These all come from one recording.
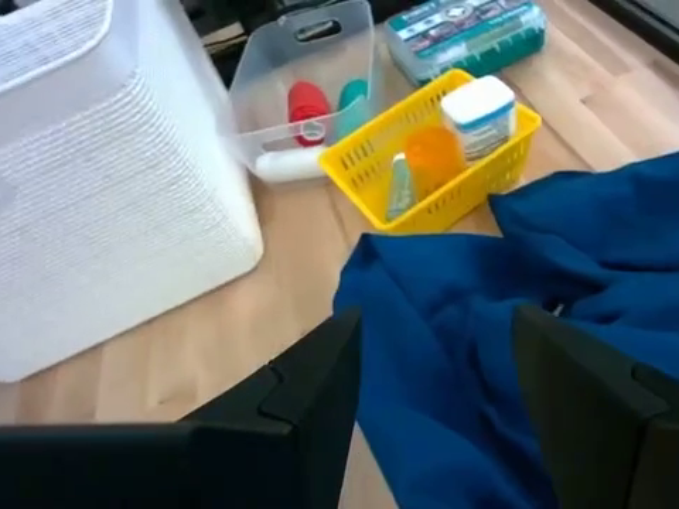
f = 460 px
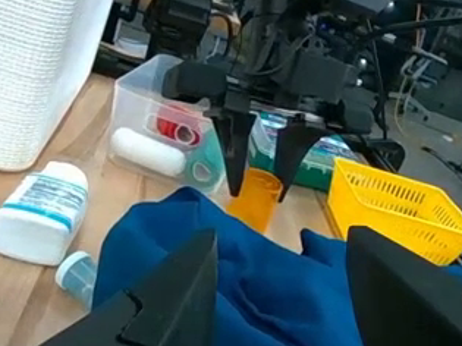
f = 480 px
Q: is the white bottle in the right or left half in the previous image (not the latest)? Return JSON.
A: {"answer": "right"}
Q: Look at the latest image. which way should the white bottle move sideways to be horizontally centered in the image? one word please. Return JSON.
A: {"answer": "right"}
